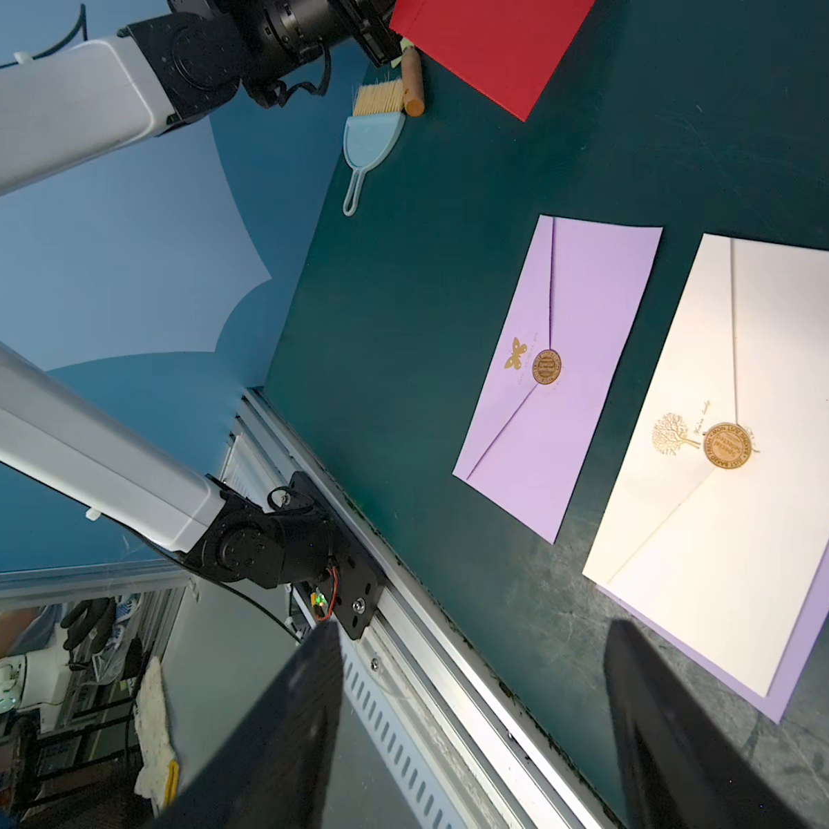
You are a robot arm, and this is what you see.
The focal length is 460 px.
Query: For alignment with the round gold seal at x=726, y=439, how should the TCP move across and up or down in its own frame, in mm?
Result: The alignment correction needed for the round gold seal at x=726, y=439 in the tool frame is 154 millimetres to the right and 60 millimetres down.
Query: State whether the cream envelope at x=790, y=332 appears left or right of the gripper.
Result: Right.
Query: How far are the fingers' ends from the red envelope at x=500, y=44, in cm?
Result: The fingertips are 37.8 centimetres from the red envelope at x=500, y=44.
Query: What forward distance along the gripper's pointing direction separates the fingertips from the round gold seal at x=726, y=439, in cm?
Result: 17.2 centimetres more.
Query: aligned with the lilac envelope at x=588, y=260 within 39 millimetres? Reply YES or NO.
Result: NO
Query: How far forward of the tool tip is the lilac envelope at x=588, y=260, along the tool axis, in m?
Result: About 0.297 metres along the axis.
